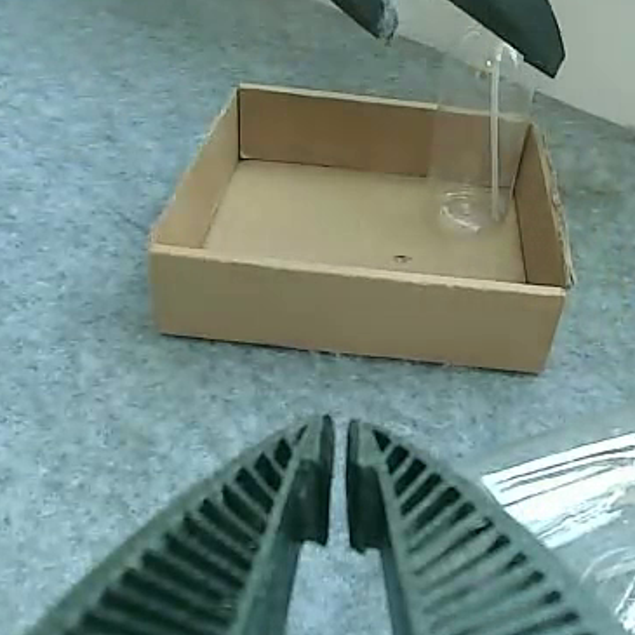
Width across the box, please. Tell me briefly.
Answer: Looks like 0.157 m.
Compare the depth of the standing bottle and the box. Which is farther? Tell me briefly.
Answer: Probably the standing bottle.
